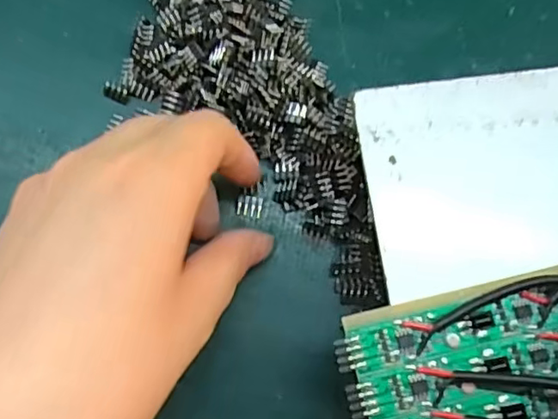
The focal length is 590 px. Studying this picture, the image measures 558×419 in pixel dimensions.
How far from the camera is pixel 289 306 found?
21.2cm

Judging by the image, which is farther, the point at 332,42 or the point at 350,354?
the point at 332,42

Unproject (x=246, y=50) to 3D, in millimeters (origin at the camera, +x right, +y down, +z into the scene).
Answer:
(-13, -61, 223)

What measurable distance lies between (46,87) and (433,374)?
0.18 meters

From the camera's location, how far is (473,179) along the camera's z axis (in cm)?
19.4

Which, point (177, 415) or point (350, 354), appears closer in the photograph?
point (350, 354)

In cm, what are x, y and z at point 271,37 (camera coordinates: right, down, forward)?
(-0.3, -6.7, 22.7)

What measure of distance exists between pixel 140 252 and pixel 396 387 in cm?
8.6

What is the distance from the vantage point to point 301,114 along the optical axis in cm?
22.2

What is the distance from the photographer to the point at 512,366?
17.8 centimetres

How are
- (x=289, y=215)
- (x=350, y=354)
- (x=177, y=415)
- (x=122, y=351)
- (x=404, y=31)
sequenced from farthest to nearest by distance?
(x=404, y=31)
(x=289, y=215)
(x=177, y=415)
(x=350, y=354)
(x=122, y=351)

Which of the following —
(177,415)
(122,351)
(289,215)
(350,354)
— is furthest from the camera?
(289,215)

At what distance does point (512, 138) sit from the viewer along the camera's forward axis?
198mm

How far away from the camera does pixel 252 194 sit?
222 millimetres

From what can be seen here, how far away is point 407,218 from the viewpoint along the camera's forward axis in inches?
7.44

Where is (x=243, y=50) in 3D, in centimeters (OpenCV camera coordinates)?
(-1.4, -6.1, 22.3)

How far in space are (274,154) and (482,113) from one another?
2.91 inches

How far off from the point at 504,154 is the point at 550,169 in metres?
0.01

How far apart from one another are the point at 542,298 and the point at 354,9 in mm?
136

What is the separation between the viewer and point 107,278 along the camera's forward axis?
0.450 ft

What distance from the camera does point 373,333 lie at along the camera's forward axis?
6.98 inches

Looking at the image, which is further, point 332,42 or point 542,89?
point 332,42
